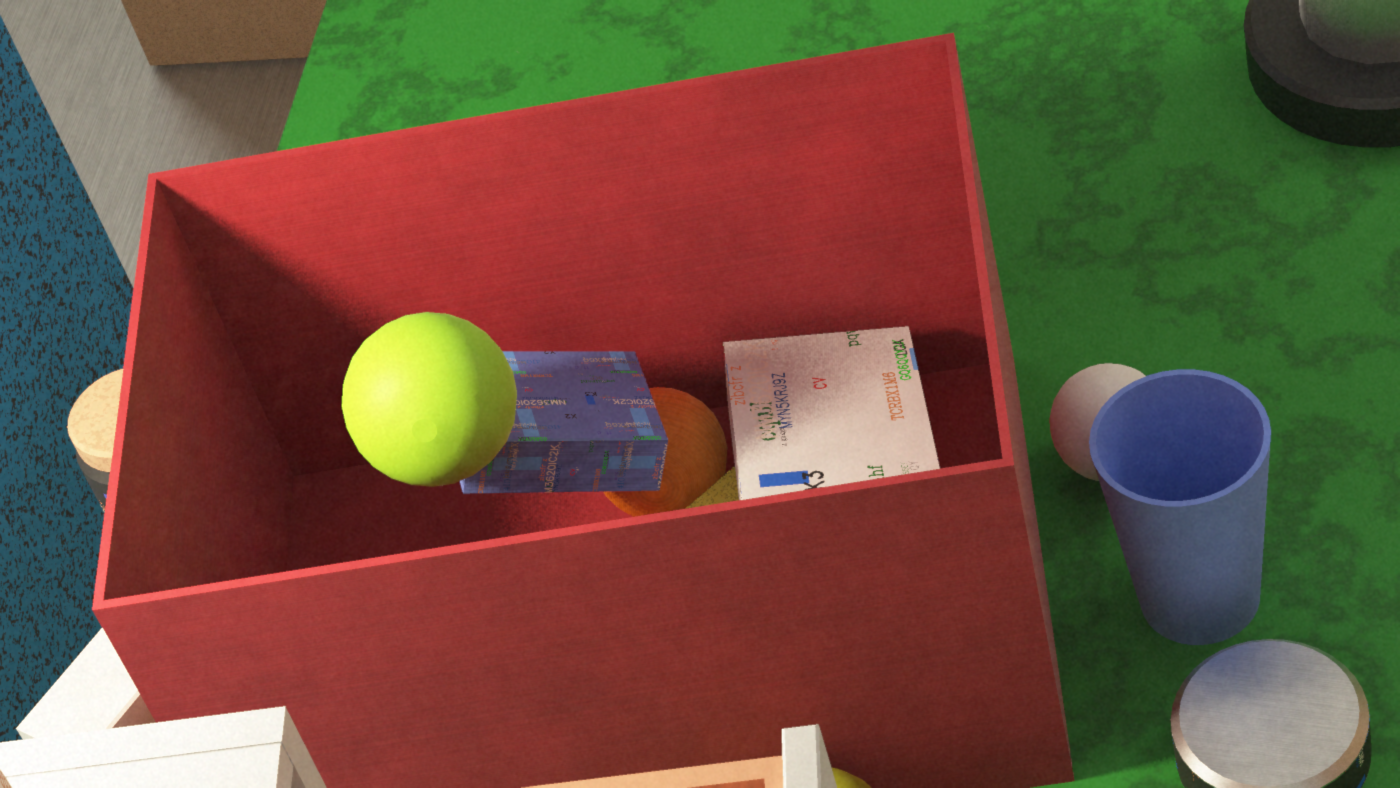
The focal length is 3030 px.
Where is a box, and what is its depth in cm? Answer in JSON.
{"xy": [577, 427], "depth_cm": 139.4}
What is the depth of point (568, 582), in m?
1.238
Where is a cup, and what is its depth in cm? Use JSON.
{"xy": [1183, 459], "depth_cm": 138.2}
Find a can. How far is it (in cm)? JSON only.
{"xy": [1271, 720], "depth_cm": 131.3}
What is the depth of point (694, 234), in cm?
145.2
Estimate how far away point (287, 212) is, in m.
1.432
